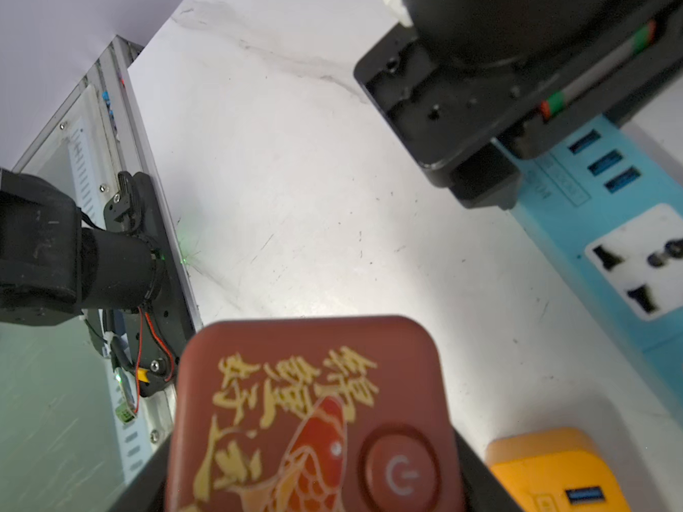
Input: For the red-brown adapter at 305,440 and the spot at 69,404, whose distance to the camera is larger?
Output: spot at 69,404
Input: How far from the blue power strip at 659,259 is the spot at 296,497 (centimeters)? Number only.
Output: 16.2
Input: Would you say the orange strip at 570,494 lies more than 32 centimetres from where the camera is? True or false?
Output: false
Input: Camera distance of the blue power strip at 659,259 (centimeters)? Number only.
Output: 14.7
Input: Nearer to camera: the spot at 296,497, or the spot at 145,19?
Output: spot at 296,497
